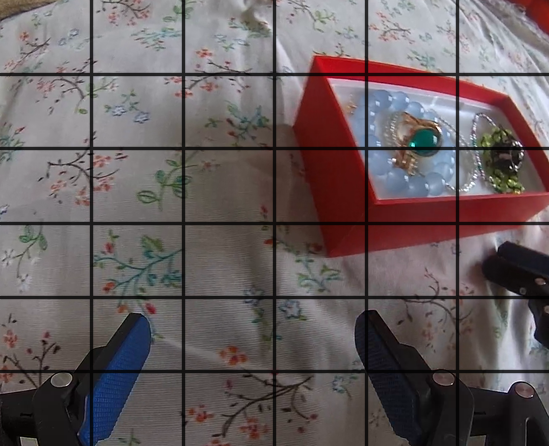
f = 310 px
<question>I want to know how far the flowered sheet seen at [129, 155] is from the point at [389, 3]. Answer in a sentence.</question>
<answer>It's about 0.334 meters.</answer>
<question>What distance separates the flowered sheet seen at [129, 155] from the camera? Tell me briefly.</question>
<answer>About 0.161 meters from the camera.</answer>
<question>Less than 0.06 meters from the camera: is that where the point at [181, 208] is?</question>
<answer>No</answer>
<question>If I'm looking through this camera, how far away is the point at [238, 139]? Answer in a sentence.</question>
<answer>The camera is 0.178 meters from the point at [238, 139].</answer>
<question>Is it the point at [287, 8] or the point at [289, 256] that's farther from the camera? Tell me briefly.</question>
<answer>The point at [287, 8].</answer>
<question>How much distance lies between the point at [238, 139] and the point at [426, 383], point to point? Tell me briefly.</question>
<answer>Best guess: 0.156 meters.</answer>
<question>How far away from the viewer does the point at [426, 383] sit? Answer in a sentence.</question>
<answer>It's roughly 0.063 meters from the lens.</answer>
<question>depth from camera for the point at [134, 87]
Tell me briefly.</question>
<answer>Around 0.183 meters.</answer>
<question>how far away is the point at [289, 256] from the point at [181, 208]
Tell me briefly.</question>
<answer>Roughly 0.059 meters.</answer>
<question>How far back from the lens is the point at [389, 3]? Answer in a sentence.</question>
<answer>I'd say 0.283 meters.</answer>
